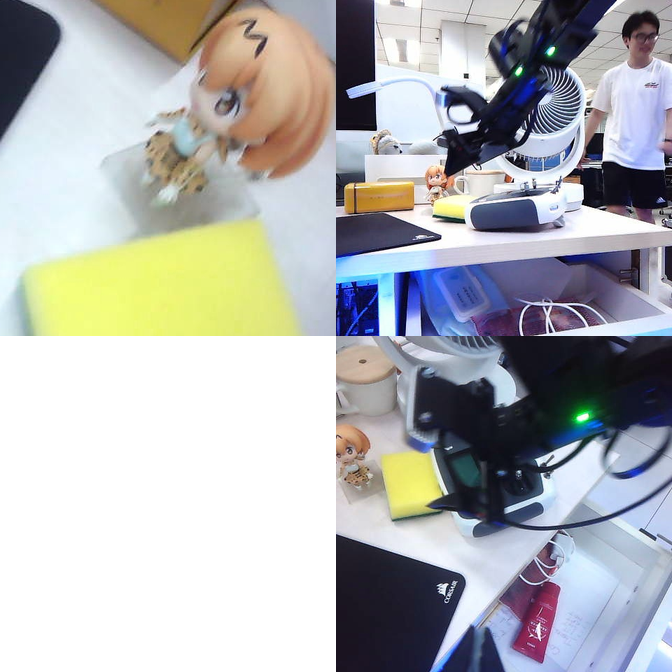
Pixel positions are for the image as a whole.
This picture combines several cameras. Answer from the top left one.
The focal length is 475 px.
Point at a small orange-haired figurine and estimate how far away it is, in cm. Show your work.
Position in the image: (247, 102)
Edges: (191, 90), (305, 162)
Apparent size = √((305 − 191)² + (162 − 90)²) = 135 px
Actual size ≈ 5.1 cm
Depth = focal length × actual size / apparent size = 475 × 5.1 / 135 = 17.9 cm
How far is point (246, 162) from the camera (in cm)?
18.5
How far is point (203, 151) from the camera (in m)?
0.191
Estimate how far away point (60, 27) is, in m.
0.266
